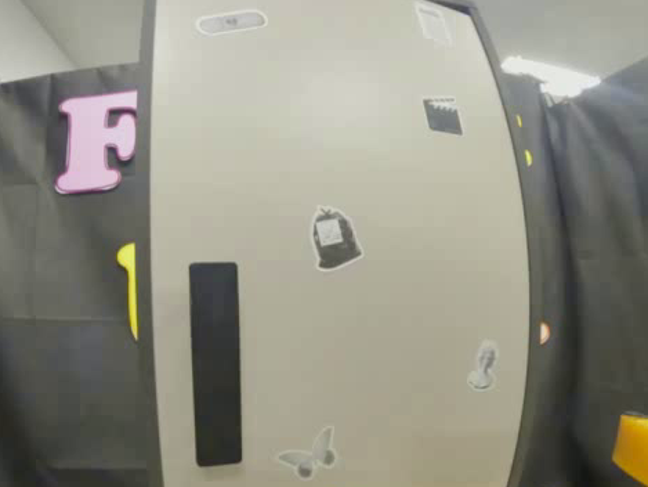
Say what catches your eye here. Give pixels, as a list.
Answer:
- dark handle (214, 364)

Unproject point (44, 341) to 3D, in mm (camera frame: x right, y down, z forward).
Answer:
(-320, 128, 426)

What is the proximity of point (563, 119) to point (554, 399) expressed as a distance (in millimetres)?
582

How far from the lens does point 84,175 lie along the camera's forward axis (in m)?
0.513

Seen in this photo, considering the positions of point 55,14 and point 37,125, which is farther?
point 55,14

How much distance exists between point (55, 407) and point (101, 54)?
1.599 metres

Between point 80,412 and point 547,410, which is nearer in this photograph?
point 80,412

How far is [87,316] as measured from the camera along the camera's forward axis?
45.5 cm

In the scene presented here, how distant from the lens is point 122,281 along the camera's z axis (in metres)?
0.484

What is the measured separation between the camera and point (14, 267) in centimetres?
44.2

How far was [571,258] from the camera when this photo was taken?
2.311 feet

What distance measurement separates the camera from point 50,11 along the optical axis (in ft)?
3.659

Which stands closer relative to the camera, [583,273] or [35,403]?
[35,403]

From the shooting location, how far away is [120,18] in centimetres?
126.4

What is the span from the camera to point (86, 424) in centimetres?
41.2

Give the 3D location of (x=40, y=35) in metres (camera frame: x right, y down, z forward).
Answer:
(-0.908, -0.865, 1.144)

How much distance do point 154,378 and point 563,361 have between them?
27.39 inches

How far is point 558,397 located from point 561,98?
0.655 metres
